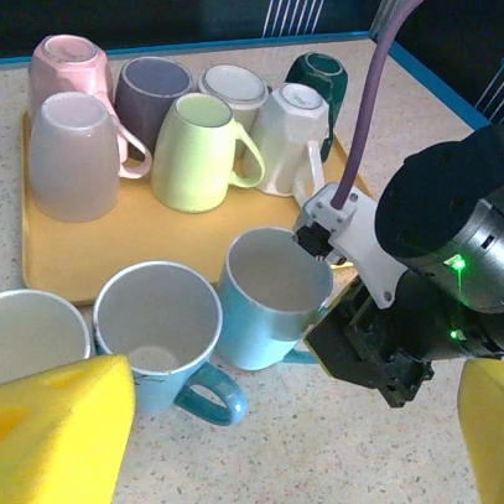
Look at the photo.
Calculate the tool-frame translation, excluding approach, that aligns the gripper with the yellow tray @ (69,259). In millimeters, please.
To line the gripper up with the yellow tray @ (69,259) in its own frame, it should move 202 mm left and 164 mm down.
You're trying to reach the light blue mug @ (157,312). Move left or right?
Left, that's it.
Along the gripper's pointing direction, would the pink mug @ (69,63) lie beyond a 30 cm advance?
yep
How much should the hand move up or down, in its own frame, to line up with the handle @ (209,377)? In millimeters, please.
The up/down offset of the handle @ (209,377) from the tool axis, in gripper coordinates, is 165 mm down.
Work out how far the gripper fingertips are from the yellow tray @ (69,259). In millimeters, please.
Around 389 mm to the yellow tray @ (69,259).
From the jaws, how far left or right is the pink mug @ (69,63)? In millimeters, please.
I'd say 208 mm left.
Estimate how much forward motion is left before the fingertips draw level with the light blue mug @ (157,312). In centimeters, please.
That'd be 21.8 cm.
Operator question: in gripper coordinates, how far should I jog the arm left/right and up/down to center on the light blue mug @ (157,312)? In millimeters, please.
It's 104 mm left and 164 mm down in the gripper's frame.
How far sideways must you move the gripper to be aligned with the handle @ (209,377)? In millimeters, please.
Roughly 55 mm left for the handle @ (209,377).
